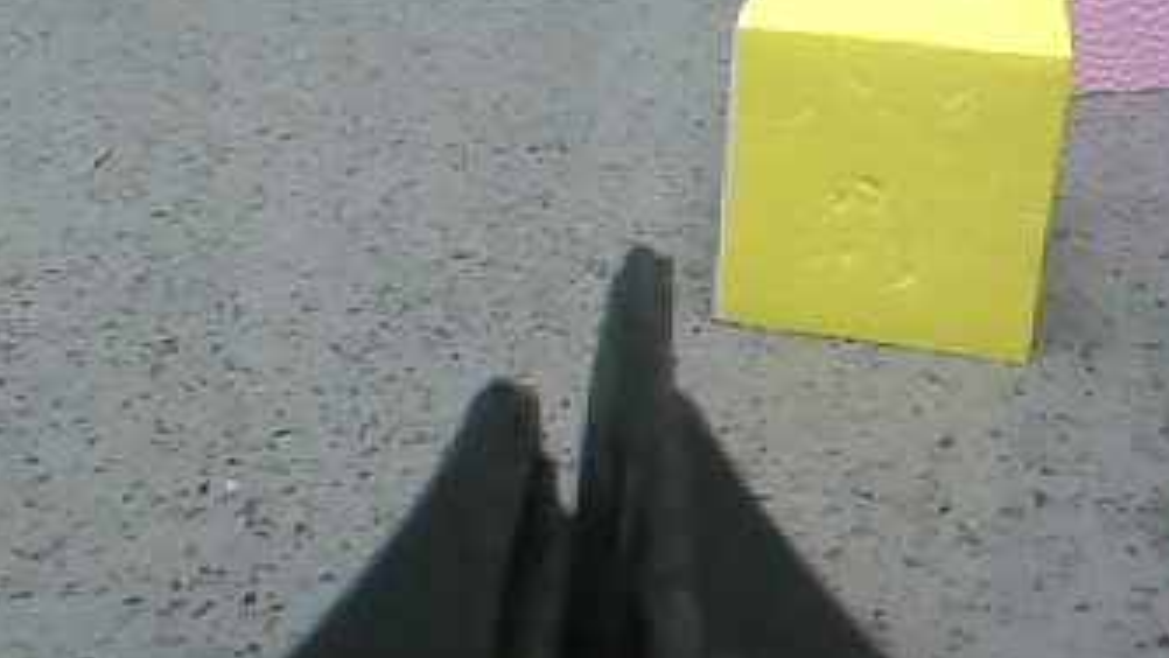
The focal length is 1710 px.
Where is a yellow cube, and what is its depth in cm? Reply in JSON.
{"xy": [897, 75], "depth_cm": 30.7}
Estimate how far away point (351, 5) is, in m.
0.505
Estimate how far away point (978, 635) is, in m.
0.249
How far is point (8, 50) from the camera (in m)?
0.459
